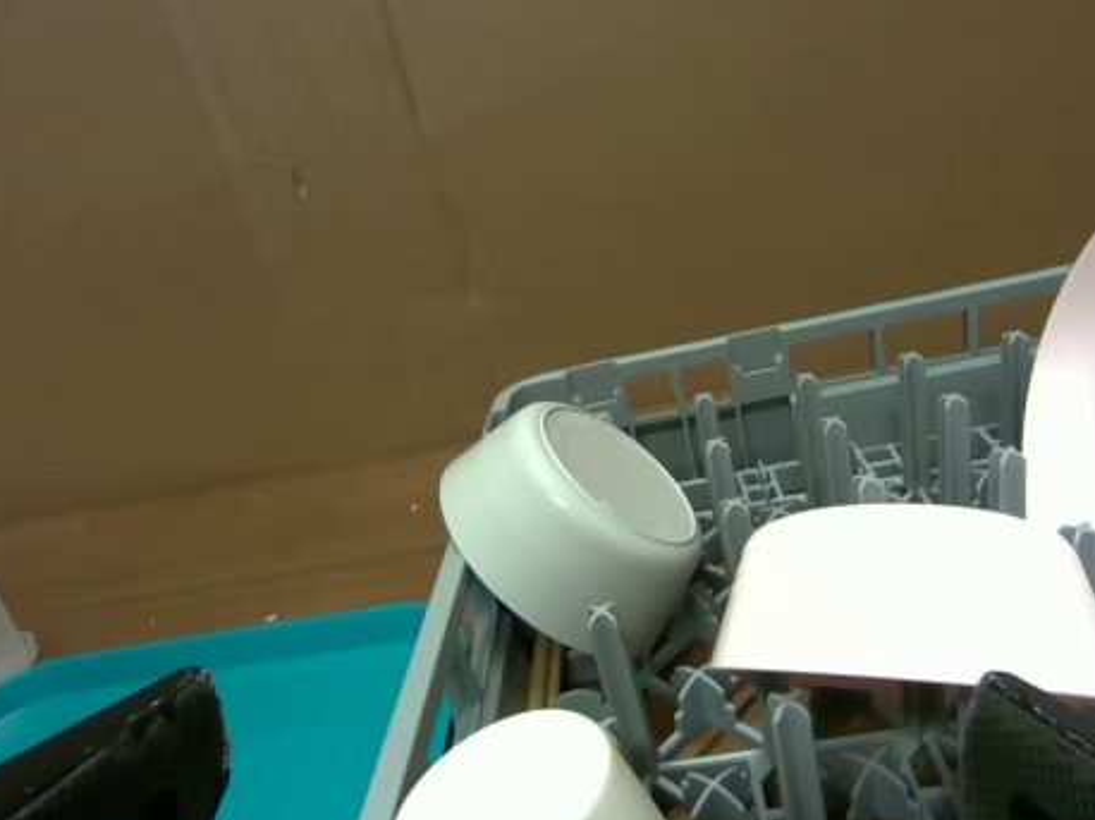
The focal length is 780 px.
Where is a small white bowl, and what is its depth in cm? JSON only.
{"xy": [567, 512], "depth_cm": 28.9}
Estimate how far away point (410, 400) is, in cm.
64.2
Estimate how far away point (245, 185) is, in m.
0.58
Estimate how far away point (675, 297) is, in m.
0.59
